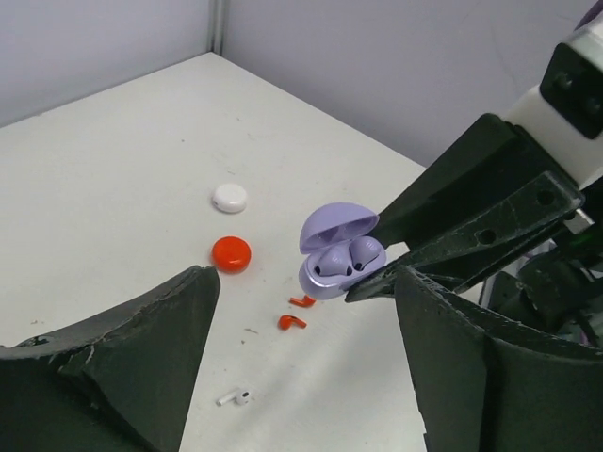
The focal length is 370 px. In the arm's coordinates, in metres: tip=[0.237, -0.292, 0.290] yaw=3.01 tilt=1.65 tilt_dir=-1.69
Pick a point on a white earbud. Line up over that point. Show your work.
White earbud: at (241, 395)
Spot straight below the gripper: (235, 447)
Error right in the picture ~ -0.001 m
Error up in the picture ~ 0.044 m
Picture right, in the arm's axes = (cos(yaw), sin(yaw)) = (cos(3.01), sin(3.01)) = (-0.991, 0.131)
Picture up, in the arm's axes = (-sin(yaw), cos(yaw)) = (-0.131, -0.991)
Move = error right * picture right + error up * picture up = -0.001 * (-0.991, 0.131) + 0.044 * (-0.131, -0.991) = (-0.005, -0.044) m
Target = tip + move = (0.237, -0.292) + (-0.005, -0.044) = (0.232, -0.336) m
Length of the move = sqrt((-0.005)**2 + (-0.044)**2) = 0.044 m
Lined up before the move (within 0.02 m)? 0.044 >= 0.02, so no
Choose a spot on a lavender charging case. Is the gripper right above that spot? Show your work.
Lavender charging case: at (340, 221)
Spot straight below the gripper: (235, 447)
Error right in the picture ~ 0.020 m
Error up in the picture ~ 0.040 m
Picture right, in the arm's axes = (cos(yaw), sin(yaw)) = (cos(3.01), sin(3.01)) = (-0.991, 0.131)
Picture up, in the arm's axes = (-sin(yaw), cos(yaw)) = (-0.131, -0.991)
Move = error right * picture right + error up * picture up = 0.020 * (-0.991, 0.131) + 0.040 * (-0.131, -0.991) = (-0.025, -0.037) m
Target = tip + move = (0.237, -0.292) + (-0.025, -0.037) = (0.212, -0.329) m
Length of the move = sqrt((-0.025)**2 + (-0.037)**2) = 0.045 m
Lined up (within 0.02 m)? 0.045 >= 0.02, so no
